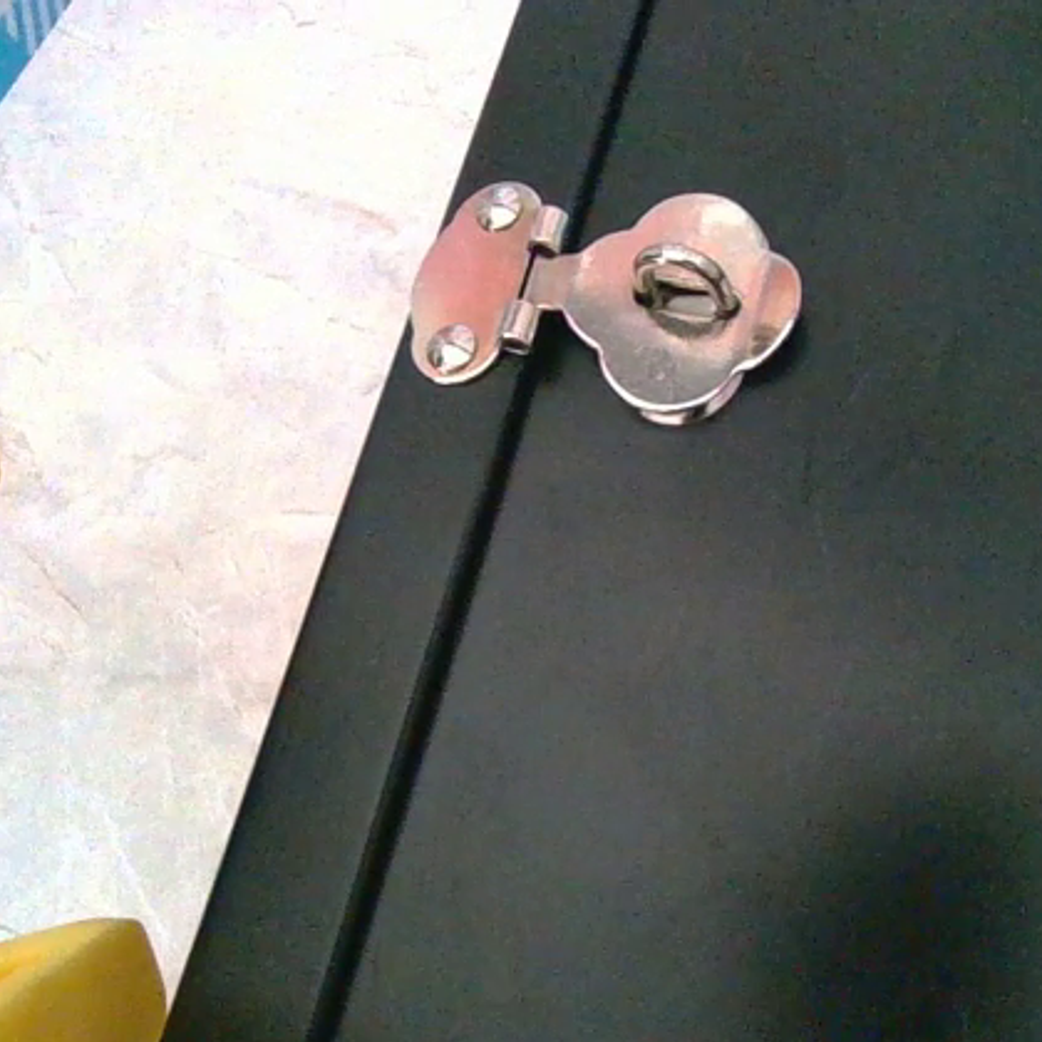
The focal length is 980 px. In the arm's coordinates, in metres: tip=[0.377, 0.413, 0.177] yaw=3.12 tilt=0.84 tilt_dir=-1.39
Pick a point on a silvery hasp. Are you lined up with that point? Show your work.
Silvery hasp: at (594, 293)
Where the gripper would land if it went straight down: (646, 966)
Gap right in the image ≈ 0.002 m
Gap up in the image ≈ 0.060 m
Image right, in the arm's axes = (cos(yaw), sin(yaw)) = (cos(3.12), sin(3.12)) = (-1.000, 0.022)
Image up, in the arm's axes = (-sin(yaw), cos(yaw)) = (-0.022, -1.000)
Move = gap right × image right + gap up × image up = 0.002 × (-1.000, 0.022) + 0.060 × (-0.022, -1.000) = (-0.003, -0.060) m
Goal = tip + move = (0.377, 0.413) + (-0.003, -0.060) = (0.374, 0.353) m
Distance to move = √((-0.003)² + (-0.060)²) = 0.060 m
Lined up (within 0.02 m)? 0.060 ≥ 0.02, so no
